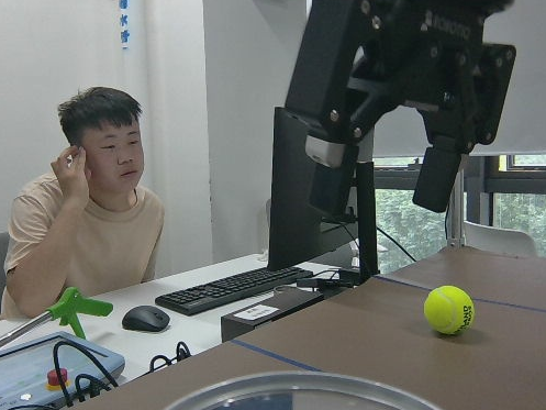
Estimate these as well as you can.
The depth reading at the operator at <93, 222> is 1.33 m.
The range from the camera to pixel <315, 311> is 0.85 m.
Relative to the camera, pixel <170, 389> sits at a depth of 0.59 m.
